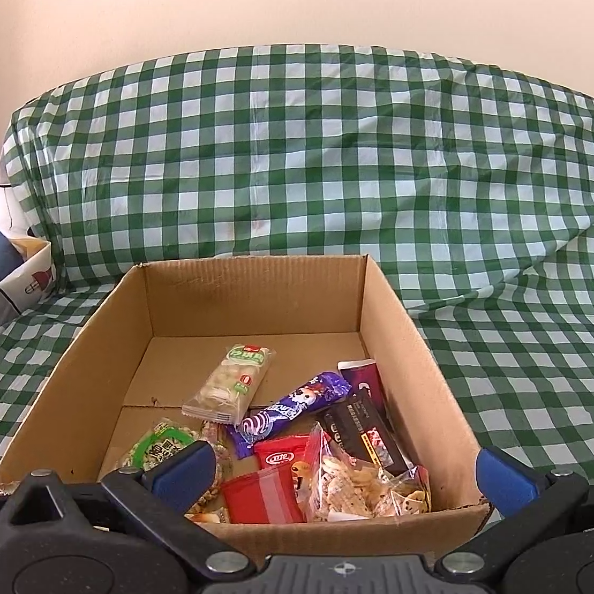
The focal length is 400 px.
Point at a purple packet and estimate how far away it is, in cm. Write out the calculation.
Location: (324, 388)
Opposite edges: (234, 442), (345, 380)
Size in the image = sqrt((345 - 234)^2 + (442 - 380)^2) = 127 px
Real size ≈ 11.8 cm
Distance = focal length * real size / size in the image = 400 * 11.8 / 127 = 37.2 cm
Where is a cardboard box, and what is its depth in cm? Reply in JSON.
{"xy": [166, 325], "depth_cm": 46.6}
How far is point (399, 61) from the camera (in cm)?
58.2
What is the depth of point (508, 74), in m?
0.605
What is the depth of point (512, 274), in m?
0.641
